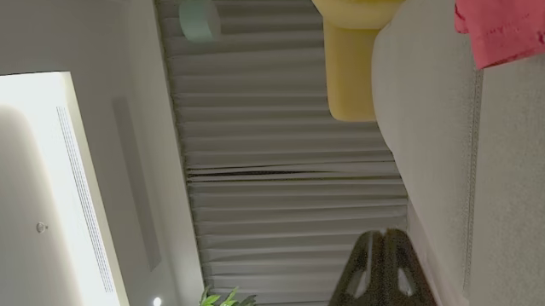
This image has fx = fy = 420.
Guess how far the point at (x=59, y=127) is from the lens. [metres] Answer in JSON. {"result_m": 3.240}
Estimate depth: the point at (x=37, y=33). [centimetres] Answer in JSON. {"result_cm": 297.7}
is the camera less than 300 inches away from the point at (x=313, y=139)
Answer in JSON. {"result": true}
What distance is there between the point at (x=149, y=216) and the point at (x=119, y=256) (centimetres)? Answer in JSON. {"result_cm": 56.9}
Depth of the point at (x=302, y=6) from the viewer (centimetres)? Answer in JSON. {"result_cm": 359.4}
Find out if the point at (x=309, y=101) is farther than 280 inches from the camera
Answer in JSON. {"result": false}
